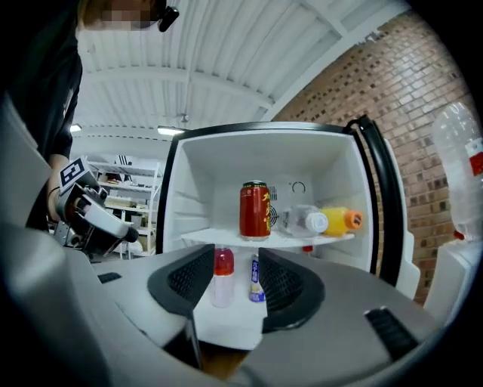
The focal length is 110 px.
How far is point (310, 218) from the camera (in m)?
0.176
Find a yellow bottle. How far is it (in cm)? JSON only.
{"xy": [344, 219], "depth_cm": 15.7}
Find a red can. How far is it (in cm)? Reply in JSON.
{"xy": [253, 193], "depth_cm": 22.5}
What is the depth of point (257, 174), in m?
0.380
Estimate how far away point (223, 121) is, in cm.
215.2
